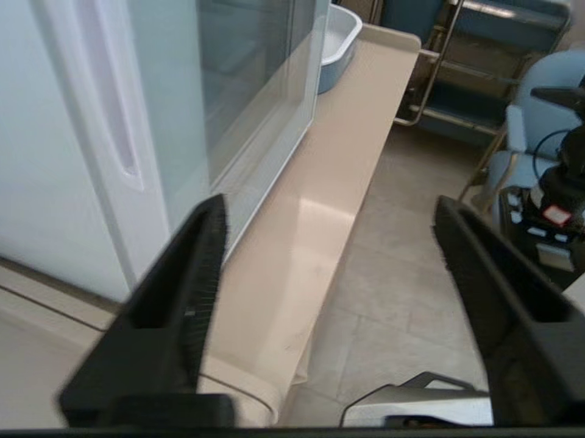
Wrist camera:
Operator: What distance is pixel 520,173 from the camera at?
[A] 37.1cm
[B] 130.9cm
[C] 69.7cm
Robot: [B]
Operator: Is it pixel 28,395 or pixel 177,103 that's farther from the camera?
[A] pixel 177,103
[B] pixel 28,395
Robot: [B]
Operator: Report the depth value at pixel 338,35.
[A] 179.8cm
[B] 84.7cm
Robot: [B]
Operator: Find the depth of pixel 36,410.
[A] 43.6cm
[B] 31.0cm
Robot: [B]
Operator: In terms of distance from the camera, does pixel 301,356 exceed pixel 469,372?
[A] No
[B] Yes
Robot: [A]
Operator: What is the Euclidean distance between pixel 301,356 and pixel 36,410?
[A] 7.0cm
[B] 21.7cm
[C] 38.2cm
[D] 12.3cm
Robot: [B]
